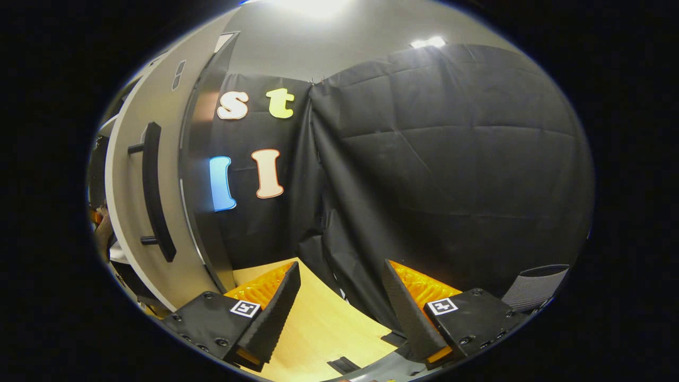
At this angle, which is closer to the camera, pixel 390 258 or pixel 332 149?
pixel 390 258

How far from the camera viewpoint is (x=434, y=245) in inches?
21.85

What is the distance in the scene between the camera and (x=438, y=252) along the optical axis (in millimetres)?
542

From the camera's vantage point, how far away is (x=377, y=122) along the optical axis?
0.64 meters

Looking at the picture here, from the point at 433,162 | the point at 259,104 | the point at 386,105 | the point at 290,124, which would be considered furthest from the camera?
the point at 290,124

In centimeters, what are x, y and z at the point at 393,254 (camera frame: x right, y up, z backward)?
(23.6, -30.0, -67.6)

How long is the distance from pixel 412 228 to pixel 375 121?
526mm

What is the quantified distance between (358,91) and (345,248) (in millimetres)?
955

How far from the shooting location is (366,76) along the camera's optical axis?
65.8 cm

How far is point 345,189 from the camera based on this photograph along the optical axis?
82.8 centimetres

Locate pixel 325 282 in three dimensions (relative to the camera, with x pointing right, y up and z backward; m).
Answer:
(-0.093, -0.644, -0.957)

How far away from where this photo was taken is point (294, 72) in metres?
0.91

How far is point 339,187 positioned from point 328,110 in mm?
524

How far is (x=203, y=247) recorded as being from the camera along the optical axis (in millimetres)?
241

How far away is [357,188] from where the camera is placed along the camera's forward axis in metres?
0.79

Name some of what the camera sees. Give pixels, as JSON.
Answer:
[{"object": "yellow wooden table", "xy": [318, 334]}, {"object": "dark bar handle", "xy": [154, 191]}]

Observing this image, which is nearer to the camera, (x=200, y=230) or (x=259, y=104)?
(x=200, y=230)

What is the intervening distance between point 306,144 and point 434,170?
0.77 meters
